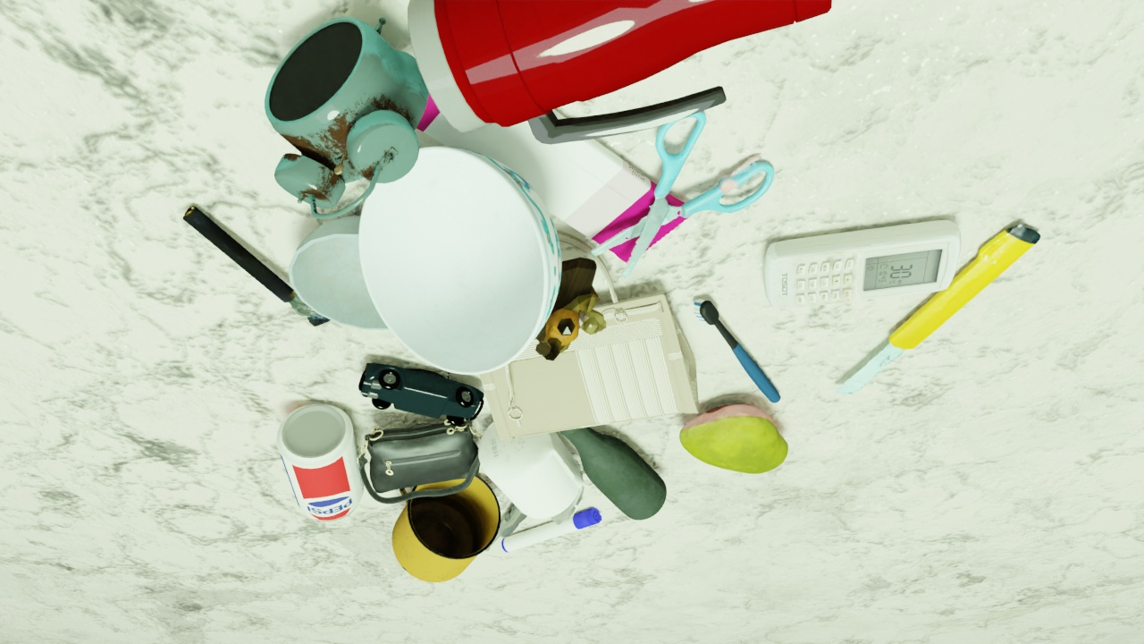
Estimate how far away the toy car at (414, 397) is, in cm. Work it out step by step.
Edges: (359, 381), (482, 405)
Physical size across the line of sight ~ 11.4 cm
Apparent size = sqrt((482 - 359)**2 + (405 - 381)**2) = 125 px
Focal length ~ 820 px
Distance = focal length * physical size / apparent size = 820 * 11.4 / 125 = 74.8 cm
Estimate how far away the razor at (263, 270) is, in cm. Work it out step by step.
Edges: (186, 210), (323, 323)
Physical size across the line of sight ~ 13.7 cm
Apparent size = sqrt((323 - 186)**2 + (323 - 210)**2) = 178 px
Distance = focal length * physical size / apparent size = 820 * 13.7 / 178 = 63.1 cm
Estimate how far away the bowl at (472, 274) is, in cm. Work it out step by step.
Edges: (459, 149), (459, 375)
Physical size across the line of sight ~ 14.7 cm
Apparent size = 375 - 149 = 226 px
Distance = focal length * physical size / apparent size = 820 * 14.7 / 226 = 53.3 cm
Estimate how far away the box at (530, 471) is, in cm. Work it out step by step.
Edges: (480, 471), (581, 471)
Physical size across the line of sight ~ 10.1 cm
Apparent size = 581 - 480 = 101 px
Distance = focal length * physical size / apparent size = 820 * 10.1 / 101 = 82.0 cm
